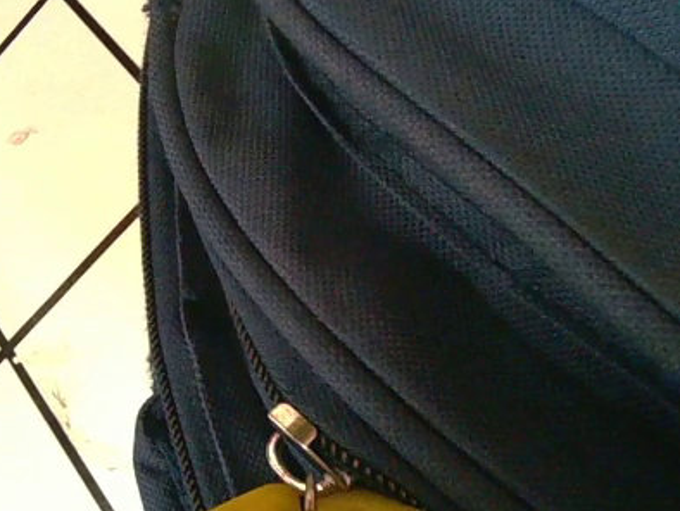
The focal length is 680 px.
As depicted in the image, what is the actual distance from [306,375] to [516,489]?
29 millimetres

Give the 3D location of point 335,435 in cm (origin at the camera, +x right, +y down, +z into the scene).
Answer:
(-0.1, 2.3, 8.6)

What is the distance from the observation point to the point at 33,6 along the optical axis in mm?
260

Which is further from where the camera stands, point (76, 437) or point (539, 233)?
point (76, 437)

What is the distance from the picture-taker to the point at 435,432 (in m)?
0.082

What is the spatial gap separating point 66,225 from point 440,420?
0.622 feet

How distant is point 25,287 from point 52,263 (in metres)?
0.014

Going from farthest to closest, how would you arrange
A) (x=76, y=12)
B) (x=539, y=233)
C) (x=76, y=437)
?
1. (x=76, y=12)
2. (x=76, y=437)
3. (x=539, y=233)

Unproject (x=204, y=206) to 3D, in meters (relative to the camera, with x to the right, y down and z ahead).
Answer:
(-0.019, -0.007, 0.094)

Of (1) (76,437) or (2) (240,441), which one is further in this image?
(1) (76,437)

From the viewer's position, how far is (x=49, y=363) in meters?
0.224

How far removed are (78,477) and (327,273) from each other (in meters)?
0.165

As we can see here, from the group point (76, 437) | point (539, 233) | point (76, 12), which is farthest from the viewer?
point (76, 12)

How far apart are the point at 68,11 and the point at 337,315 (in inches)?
8.73

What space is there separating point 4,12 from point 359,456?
25.7 centimetres

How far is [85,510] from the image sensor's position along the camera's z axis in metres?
0.209

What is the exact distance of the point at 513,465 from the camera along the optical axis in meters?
0.080

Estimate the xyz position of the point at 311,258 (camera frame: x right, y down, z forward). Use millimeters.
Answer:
(-4, 0, 89)

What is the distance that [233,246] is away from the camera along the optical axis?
0.091 metres

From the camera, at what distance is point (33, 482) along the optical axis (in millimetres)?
217

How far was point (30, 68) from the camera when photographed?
10.00 inches

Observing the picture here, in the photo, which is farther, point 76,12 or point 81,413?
point 76,12

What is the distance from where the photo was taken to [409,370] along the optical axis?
0.273 feet
